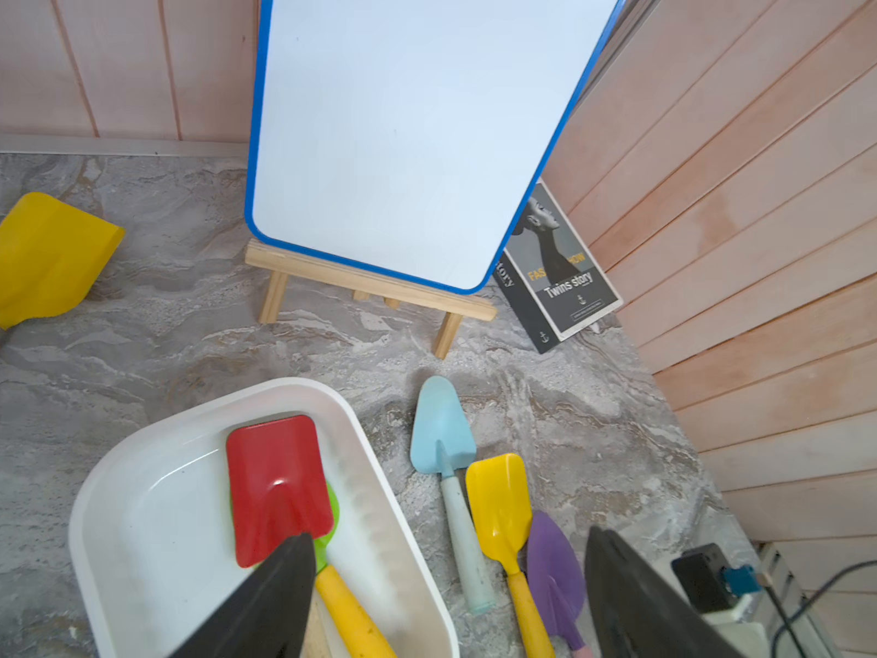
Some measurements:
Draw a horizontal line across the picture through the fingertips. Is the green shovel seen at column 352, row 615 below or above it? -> In the picture, the green shovel seen at column 352, row 615 is below the fingertips.
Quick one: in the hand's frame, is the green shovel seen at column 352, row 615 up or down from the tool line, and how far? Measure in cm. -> Shift 19.7cm down.
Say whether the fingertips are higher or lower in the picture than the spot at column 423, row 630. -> In the picture, the fingertips appear higher than the spot at column 423, row 630.
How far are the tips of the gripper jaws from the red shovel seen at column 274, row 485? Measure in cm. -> approx 23.3cm
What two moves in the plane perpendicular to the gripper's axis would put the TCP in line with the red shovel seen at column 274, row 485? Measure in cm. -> Go 13.2cm left and 13.2cm down.
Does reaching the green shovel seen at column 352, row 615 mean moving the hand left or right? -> Pretty sure it's left.
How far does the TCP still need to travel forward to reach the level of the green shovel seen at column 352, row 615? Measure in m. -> Still 0.088m.
